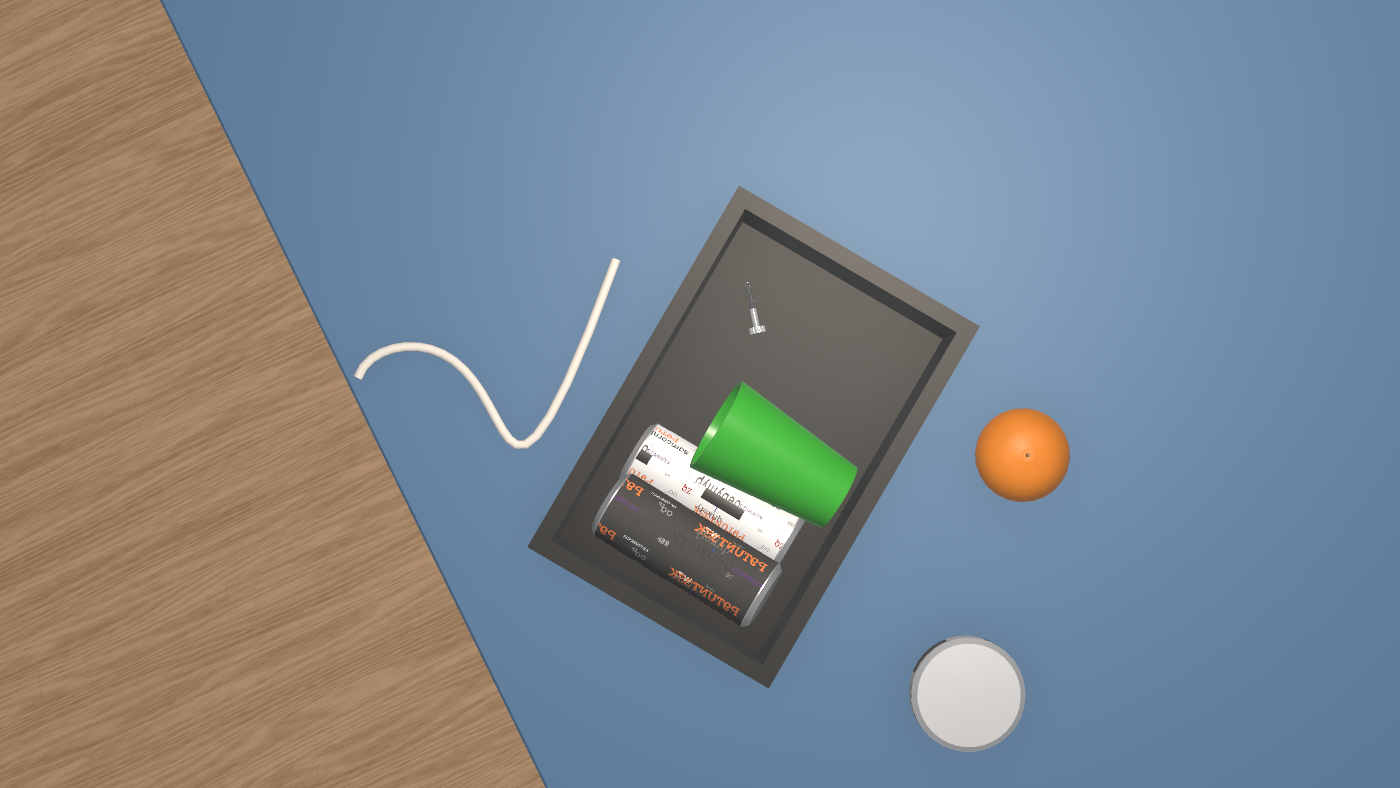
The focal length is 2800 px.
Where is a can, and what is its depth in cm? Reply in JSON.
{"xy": [686, 549], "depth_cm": 199.6}
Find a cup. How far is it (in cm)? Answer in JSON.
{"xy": [773, 458], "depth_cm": 199.4}
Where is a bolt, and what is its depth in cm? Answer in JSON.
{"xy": [753, 312], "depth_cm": 211.4}
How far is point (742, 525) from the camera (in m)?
2.03
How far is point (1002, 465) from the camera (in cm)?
206.3
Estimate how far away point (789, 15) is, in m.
2.13
